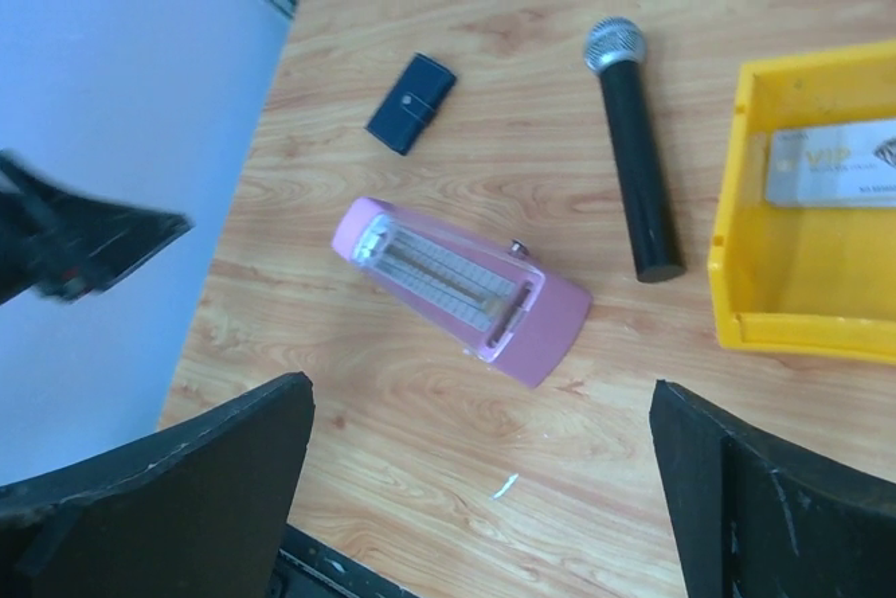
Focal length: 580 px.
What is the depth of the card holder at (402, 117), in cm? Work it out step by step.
True size: about 10.2 cm
Edge pixels: (385, 143), (439, 64)
Size in pixels = sqrt((439 - 385)^2 + (143 - 64)^2) = 96 px
Depth = focal length * true size / size in pixels = 580 * 10.2 / 96 = 61.6 cm
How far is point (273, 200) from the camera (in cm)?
76.1
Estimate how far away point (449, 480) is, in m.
0.50
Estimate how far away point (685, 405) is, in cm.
12.0
